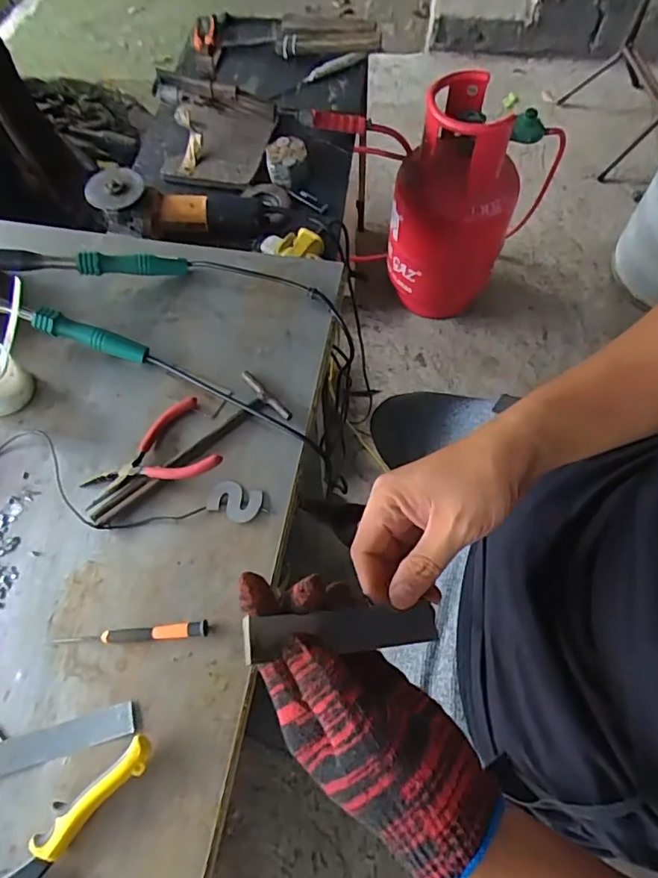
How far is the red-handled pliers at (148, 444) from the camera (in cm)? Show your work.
Edge pixels: (86, 512), (220, 456)
Physical span across the line of sight ≈ 15.3 cm
Span in the image = √((220 − 86)² + (512 − 456)²) = 145 px
Focal length ≈ 540 px
Depth = focal length × physical span / span in the image = 540 × 15.3 / 145 = 57.0 cm
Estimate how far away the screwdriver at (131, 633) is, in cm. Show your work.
Edge pixels: (53, 643), (209, 627)
Physical span across the line of sight ≈ 14.4 cm
Span in the image = √((209 − 53)² + (643 − 627)²) = 157 px
Depth = focal length × physical span / span in the image = 540 × 14.4 / 157 = 49.5 cm
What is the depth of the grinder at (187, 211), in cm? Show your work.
Edge pixels: (84, 188), (264, 230)
Physical span across the line of sight ≈ 30.7 cm
Span in the image = √((264 − 84)² + (230 − 188)²) = 185 px
Depth = focal length × physical span / span in the image = 540 × 30.7 / 185 = 89.6 cm
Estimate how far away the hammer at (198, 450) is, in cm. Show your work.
Edge pixels: (85, 512), (282, 402)
Physical span across the line of sight ≈ 23.8 cm
Span in the image = √((282 − 85)² + (512 − 402)²) = 226 px
Depth = focal length × physical span / span in the image = 540 × 23.8 / 226 = 56.9 cm
